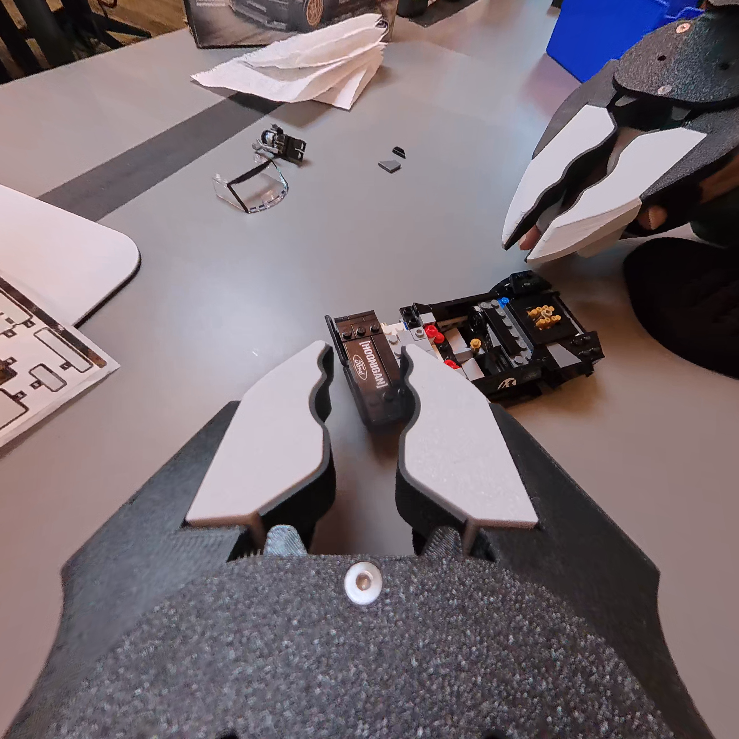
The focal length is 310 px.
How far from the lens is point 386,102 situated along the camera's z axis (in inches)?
14.02

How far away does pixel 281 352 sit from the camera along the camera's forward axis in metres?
0.186

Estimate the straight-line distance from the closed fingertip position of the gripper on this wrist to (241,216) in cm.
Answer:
17.3

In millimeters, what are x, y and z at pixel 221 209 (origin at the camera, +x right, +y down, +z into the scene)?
(-114, -123, 239)

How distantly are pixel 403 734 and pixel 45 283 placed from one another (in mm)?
261

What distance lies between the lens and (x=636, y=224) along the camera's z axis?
0.186 meters

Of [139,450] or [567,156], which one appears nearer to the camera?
[139,450]

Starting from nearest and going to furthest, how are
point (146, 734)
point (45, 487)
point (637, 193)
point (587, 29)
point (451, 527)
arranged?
point (146, 734)
point (451, 527)
point (45, 487)
point (637, 193)
point (587, 29)

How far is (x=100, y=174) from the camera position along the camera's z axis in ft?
0.784

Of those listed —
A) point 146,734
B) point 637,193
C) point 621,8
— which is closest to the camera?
point 146,734

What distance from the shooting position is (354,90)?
339 mm

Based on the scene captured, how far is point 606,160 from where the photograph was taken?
0.190 metres

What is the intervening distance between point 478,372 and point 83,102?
1.369ft

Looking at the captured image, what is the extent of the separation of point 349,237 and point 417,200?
8.2 centimetres

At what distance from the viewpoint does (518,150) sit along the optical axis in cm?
34.3

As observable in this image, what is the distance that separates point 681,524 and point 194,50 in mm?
613

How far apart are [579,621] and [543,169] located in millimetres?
228

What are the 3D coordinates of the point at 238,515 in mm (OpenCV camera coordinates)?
(-26, 29, 62)

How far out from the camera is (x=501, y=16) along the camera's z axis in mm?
614

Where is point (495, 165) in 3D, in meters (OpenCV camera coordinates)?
(0.130, -0.211, 0.321)

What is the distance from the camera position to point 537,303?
0.194 metres

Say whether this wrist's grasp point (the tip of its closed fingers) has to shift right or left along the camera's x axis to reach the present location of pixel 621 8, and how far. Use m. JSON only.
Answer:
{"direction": "right", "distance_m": 0.347}

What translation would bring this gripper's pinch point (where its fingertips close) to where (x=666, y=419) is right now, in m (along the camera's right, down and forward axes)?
(0.191, 0.041, 0.055)

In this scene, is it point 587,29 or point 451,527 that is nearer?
point 451,527

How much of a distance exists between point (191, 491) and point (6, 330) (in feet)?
0.577

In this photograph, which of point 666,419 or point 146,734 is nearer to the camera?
point 146,734

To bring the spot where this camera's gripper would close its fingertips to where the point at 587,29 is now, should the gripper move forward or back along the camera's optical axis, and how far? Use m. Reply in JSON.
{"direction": "forward", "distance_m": 0.329}
